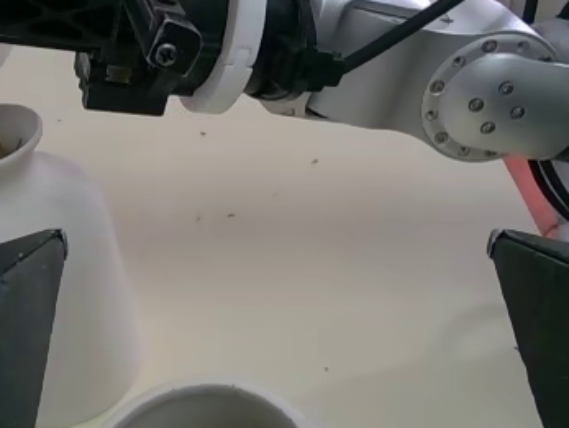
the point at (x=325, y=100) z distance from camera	247 mm
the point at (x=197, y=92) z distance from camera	223 mm
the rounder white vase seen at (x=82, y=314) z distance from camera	277 mm
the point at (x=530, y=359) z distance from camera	96 mm
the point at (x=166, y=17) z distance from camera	172 mm
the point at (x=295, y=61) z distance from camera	222 mm
